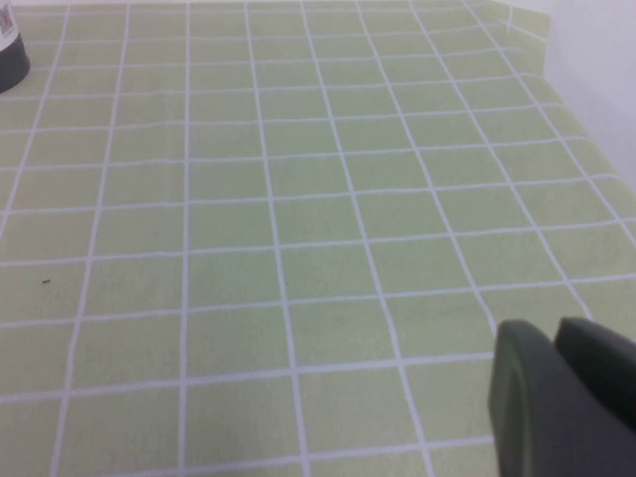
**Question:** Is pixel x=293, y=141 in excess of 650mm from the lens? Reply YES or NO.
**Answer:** NO.

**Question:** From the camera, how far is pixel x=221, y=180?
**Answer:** About 381mm.

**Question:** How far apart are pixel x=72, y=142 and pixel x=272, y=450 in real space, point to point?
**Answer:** About 251mm.

